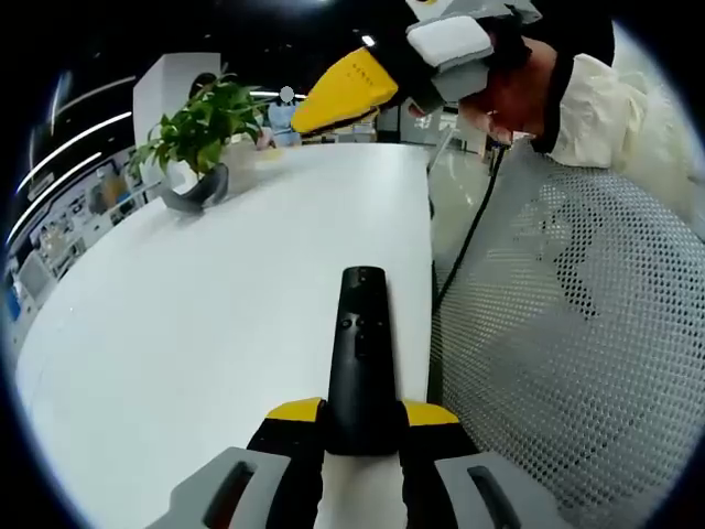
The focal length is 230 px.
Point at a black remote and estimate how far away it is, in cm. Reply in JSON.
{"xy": [360, 408], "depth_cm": 10.1}
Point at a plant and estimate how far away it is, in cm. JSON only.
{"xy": [221, 110], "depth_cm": 33.5}
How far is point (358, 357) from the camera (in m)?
0.123
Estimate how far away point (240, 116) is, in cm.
38.7
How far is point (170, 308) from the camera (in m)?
0.180
